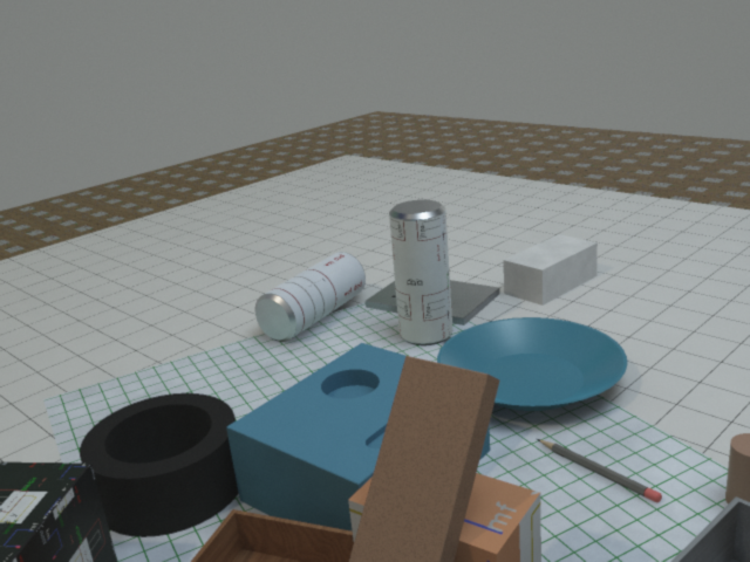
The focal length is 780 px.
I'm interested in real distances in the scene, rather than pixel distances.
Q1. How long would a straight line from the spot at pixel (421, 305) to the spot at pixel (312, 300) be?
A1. 12.1 cm.

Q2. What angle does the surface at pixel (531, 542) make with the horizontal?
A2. 90°.

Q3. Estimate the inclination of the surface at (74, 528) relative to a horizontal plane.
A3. 90°.

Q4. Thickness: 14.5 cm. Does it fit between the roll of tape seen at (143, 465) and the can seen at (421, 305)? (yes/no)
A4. Yes.

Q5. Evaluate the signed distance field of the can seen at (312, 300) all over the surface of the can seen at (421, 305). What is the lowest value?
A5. 8.0 cm.

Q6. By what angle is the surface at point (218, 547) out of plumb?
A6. 0°.

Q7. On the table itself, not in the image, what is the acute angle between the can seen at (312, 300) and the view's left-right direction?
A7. 57°.

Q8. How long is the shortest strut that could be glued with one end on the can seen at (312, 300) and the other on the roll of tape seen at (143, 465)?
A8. 17.3 cm.

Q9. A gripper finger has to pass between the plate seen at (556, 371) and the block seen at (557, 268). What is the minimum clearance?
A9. 8.2 cm.

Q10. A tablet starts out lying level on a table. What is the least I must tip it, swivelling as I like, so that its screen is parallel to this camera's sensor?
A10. 68°.

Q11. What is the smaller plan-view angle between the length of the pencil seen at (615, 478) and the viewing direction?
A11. 38°.

